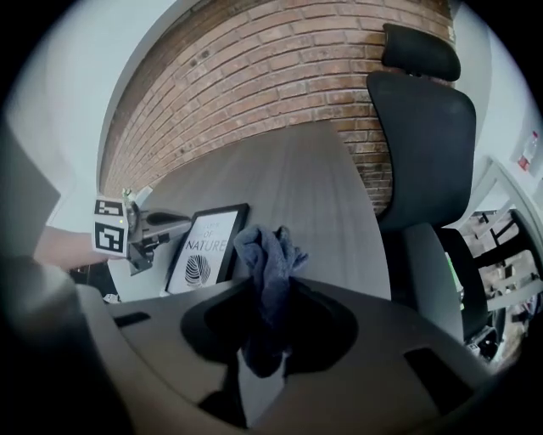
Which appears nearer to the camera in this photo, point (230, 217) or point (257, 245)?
point (257, 245)

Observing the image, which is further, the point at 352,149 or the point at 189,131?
the point at 189,131

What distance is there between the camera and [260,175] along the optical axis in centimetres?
31.6

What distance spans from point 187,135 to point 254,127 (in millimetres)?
421

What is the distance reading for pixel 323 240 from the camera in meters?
0.16

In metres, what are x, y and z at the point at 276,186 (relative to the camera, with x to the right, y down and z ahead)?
(0.011, -0.062, 0.268)

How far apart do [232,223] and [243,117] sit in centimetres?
54.0

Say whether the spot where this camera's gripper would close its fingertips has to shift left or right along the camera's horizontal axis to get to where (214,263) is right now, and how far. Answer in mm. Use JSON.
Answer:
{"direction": "left", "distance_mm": 86}

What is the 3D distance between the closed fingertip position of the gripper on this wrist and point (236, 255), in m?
0.10

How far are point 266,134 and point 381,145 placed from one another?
0.55m

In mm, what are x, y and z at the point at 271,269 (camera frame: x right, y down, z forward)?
(0, 38, 86)

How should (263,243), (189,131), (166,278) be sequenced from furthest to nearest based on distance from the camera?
(189,131) → (166,278) → (263,243)

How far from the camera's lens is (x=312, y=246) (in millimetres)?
163

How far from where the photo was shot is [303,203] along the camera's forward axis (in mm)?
214

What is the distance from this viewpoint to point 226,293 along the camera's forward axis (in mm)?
70

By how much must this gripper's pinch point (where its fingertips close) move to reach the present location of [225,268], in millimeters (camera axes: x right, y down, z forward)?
(-62, 28, 73)

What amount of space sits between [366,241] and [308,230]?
79mm

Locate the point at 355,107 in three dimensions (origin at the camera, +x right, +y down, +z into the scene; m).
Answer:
(0.341, -0.434, 0.365)

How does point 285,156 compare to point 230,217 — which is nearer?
point 230,217

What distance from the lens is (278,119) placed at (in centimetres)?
48.6

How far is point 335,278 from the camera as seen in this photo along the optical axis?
5.11 inches

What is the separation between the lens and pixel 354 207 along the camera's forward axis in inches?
6.88

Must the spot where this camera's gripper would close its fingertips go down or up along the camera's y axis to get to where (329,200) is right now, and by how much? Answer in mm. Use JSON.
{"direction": "up", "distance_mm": 77}

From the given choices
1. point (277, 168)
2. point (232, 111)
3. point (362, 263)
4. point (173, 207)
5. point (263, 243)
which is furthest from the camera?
point (232, 111)

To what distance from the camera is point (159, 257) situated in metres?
0.26

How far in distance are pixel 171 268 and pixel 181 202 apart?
26.2 centimetres

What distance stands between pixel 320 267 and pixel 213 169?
19.60 inches
